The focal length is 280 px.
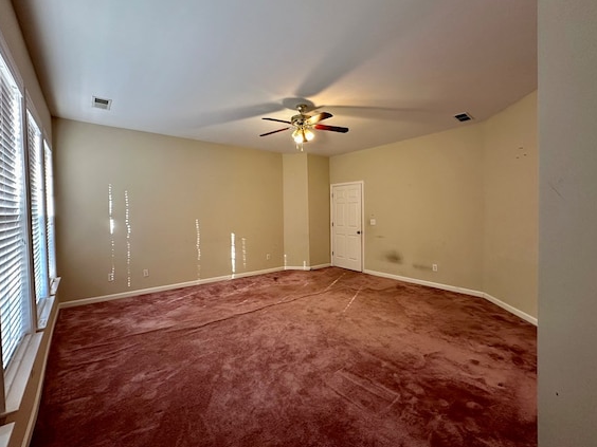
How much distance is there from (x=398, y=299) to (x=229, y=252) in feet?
10.2

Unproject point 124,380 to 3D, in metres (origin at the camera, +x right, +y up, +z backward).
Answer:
(-1.39, -1.25, -2.22)

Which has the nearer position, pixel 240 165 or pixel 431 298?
pixel 431 298

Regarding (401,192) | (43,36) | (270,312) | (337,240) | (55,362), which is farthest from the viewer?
(337,240)

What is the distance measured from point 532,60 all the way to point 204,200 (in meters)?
4.66

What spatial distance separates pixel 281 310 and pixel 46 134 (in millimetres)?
3452

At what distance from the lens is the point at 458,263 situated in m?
4.52

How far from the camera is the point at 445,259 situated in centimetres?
468

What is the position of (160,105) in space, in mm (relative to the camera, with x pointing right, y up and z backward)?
(-1670, 1433, -3294)

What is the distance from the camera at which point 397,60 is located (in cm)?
239

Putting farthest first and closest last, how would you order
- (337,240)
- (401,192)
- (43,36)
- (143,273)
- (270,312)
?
(337,240) > (401,192) > (143,273) > (270,312) > (43,36)

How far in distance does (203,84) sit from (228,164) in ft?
8.41

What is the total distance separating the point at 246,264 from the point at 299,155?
2.60 metres

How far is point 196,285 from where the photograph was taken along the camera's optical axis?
192 inches

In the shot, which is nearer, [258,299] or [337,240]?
[258,299]

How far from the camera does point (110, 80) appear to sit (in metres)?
2.70

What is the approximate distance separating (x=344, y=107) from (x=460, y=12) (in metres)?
1.67

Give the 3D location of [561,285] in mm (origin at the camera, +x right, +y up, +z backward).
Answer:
(680, -161, -735)

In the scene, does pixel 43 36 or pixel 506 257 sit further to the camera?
pixel 506 257

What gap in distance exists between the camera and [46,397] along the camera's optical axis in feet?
6.57

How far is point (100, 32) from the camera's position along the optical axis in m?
1.99

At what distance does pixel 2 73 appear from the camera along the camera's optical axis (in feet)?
5.30

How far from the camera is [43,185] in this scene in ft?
9.32
